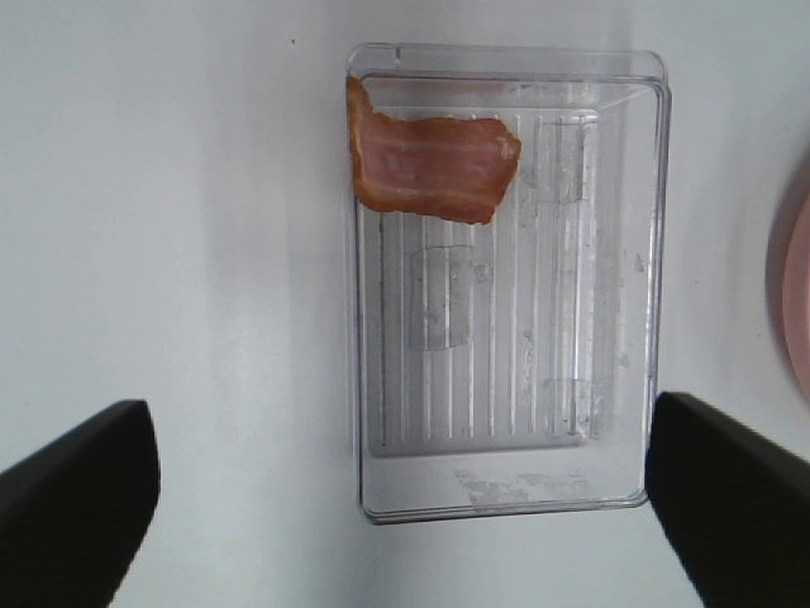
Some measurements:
For alignment with the flat-lying bacon, the direction of travel is right.
To be level with the flat-lying bacon, the gripper must still advance 193 mm.
In the camera picture, the vertical way to aim at the flat-lying bacon is up.
